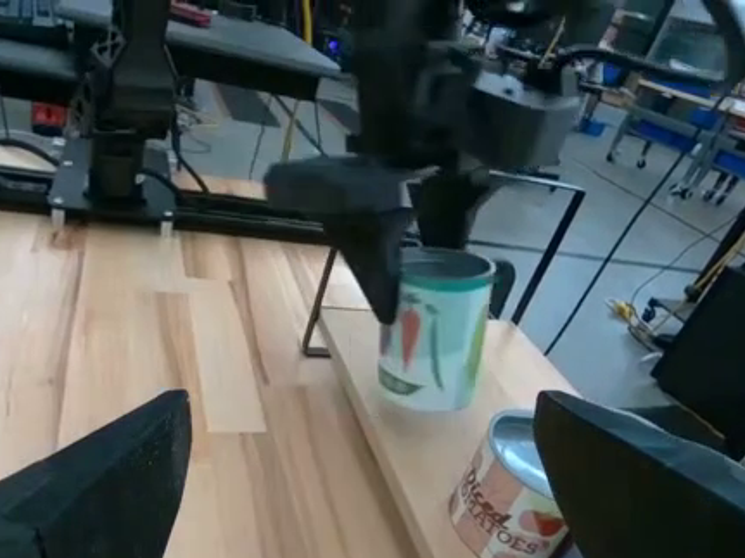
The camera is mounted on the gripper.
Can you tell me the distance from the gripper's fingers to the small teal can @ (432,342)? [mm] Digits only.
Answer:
222
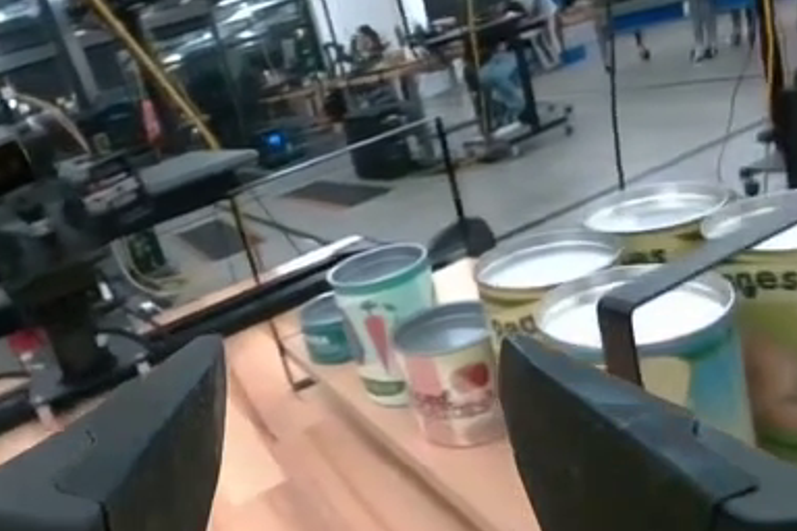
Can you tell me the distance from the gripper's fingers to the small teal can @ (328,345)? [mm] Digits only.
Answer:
399
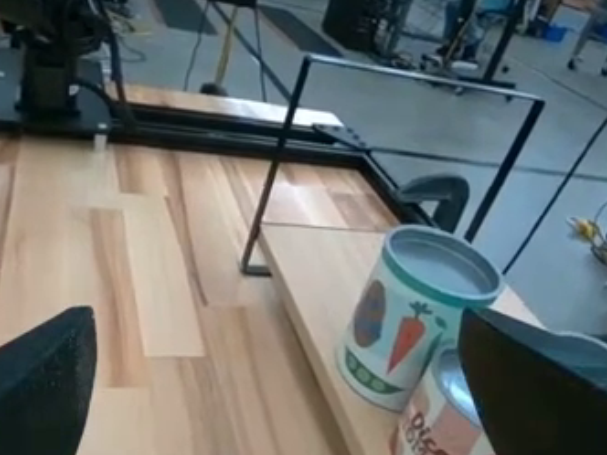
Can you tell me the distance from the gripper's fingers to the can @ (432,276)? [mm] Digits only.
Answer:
222
